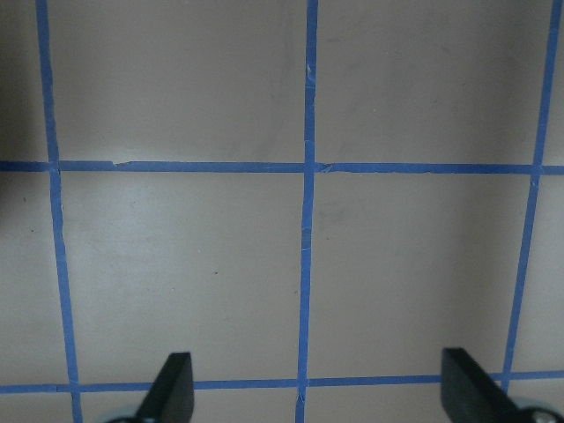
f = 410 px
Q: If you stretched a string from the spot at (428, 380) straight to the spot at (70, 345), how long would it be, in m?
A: ~0.411 meters.
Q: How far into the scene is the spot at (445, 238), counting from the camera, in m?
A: ~0.451 meters.
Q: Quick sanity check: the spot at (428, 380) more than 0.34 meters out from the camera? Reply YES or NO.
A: YES.
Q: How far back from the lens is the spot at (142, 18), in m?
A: ~0.387 meters.
